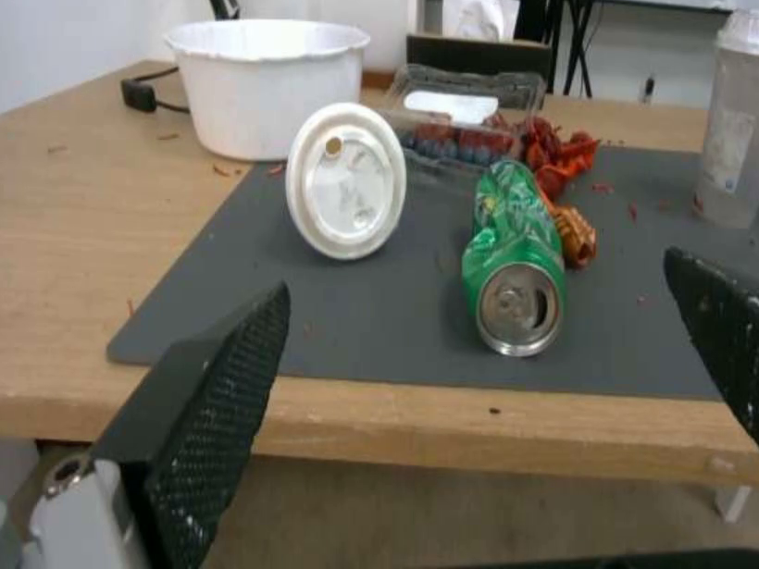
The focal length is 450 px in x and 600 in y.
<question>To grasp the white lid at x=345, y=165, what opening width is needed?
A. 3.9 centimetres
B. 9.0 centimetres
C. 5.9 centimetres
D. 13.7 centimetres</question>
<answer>B</answer>
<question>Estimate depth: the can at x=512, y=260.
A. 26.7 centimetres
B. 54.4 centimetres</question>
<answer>A</answer>
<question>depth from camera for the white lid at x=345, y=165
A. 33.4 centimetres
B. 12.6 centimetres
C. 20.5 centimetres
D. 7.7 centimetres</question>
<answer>A</answer>
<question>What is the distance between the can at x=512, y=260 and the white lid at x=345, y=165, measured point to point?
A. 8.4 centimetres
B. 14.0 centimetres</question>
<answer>B</answer>
